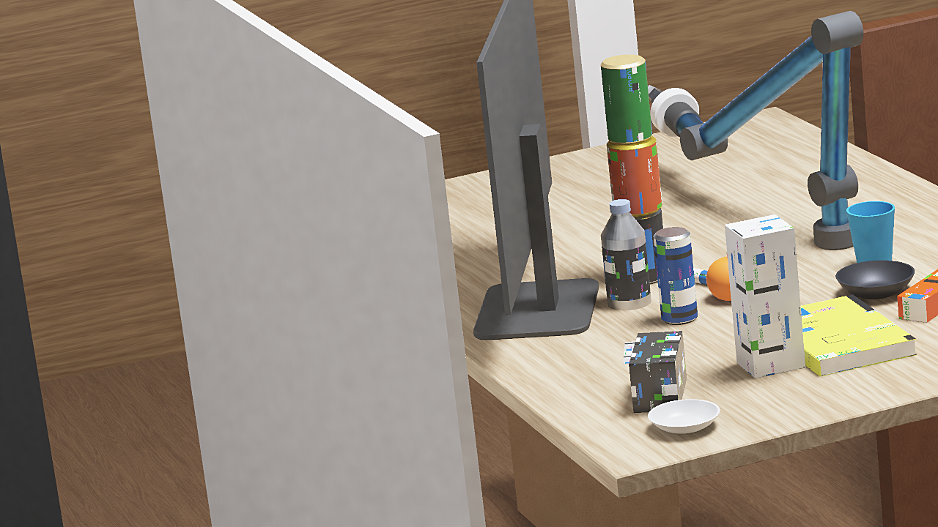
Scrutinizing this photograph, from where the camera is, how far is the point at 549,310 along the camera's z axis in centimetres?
460.0

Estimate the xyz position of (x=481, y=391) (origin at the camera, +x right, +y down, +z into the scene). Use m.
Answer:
(0.028, 0.282, 6.922)

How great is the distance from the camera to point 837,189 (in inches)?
185.73

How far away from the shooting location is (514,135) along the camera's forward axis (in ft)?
14.676

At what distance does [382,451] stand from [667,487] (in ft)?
5.990

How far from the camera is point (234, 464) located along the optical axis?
5.076m

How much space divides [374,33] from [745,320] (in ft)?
10.296

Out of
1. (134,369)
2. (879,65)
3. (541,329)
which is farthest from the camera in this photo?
(134,369)

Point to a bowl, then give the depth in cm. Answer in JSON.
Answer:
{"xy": [684, 416], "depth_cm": 416.8}

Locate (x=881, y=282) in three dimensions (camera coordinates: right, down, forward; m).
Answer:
(0.601, 0.028, 4.574)

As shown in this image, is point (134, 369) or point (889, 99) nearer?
point (889, 99)

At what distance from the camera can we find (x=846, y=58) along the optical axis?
15.186 feet

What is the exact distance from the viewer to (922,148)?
18.478 ft

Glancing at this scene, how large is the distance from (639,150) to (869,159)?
0.672 m

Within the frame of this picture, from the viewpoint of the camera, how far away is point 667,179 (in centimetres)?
517.0

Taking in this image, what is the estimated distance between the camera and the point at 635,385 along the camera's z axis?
419.7 centimetres

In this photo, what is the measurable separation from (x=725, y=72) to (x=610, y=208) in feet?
10.030
